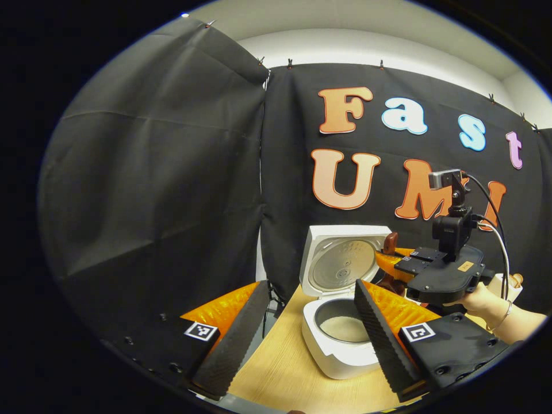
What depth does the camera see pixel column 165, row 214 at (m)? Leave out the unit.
0.507
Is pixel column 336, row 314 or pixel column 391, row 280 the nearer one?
pixel column 391, row 280
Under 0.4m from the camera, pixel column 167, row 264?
No.
